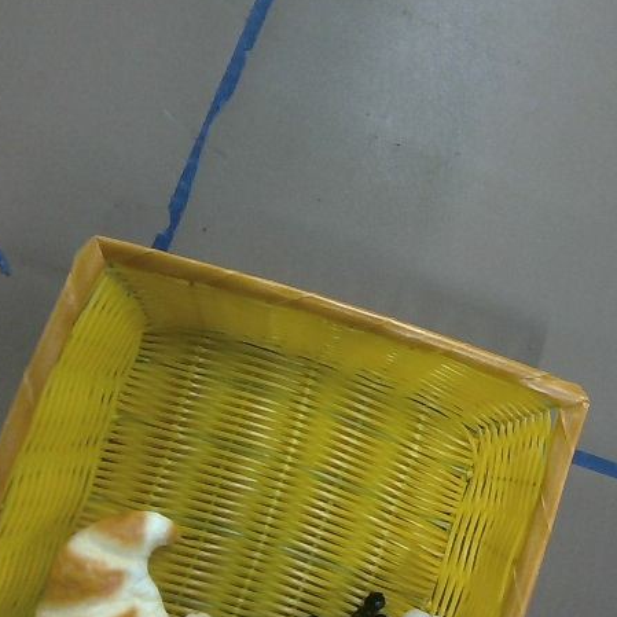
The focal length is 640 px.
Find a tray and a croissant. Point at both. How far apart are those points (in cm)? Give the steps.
Tray: at (333, 309), depth ≈ 33.6 cm
Croissant: at (107, 577), depth ≈ 32.6 cm
Offset in the image plane ≈ 17.9 cm
Depth offset = 33.6 − 32.6 = 1.0 cm
Straight-line distance = √(offset in the image plane² + depth offset²) = √(17.9² + 1.0²) = 17.9 cm
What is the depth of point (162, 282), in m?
0.335
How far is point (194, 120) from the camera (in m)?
0.404
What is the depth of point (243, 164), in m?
0.406
